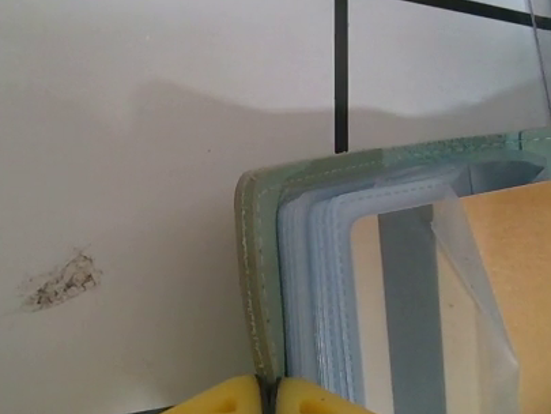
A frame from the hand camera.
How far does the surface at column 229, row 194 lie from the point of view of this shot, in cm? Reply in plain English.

Along the camera's viewing axis, the surface at column 229, row 194 is 12 centimeters out.

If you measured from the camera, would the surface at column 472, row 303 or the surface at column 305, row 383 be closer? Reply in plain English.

In this photo, of the surface at column 472, row 303 and the surface at column 305, row 383, the one closer to the camera is the surface at column 305, row 383.

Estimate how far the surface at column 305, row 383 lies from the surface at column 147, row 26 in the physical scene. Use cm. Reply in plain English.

The Euclidean distance from the surface at column 147, row 26 to the surface at column 305, row 383 measures 8 centimeters.

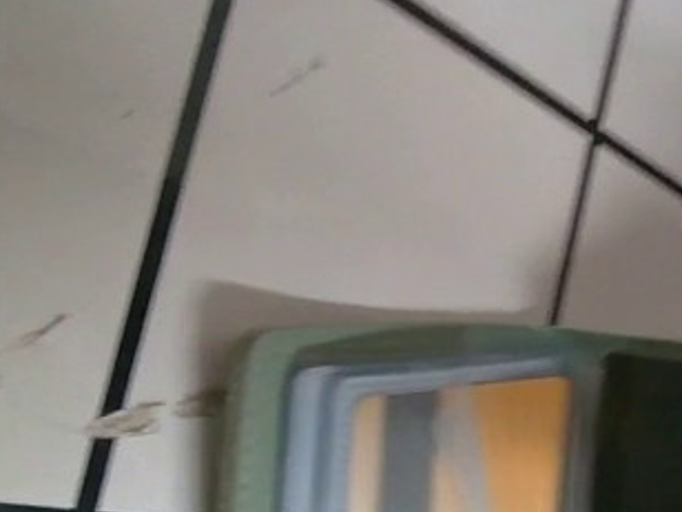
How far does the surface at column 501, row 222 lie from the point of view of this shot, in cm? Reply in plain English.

Along the camera's viewing axis, the surface at column 501, row 222 is 19 centimeters out.

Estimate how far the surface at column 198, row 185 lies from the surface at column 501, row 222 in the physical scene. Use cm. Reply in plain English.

The Euclidean distance from the surface at column 501, row 222 to the surface at column 198, row 185 measures 7 centimeters.

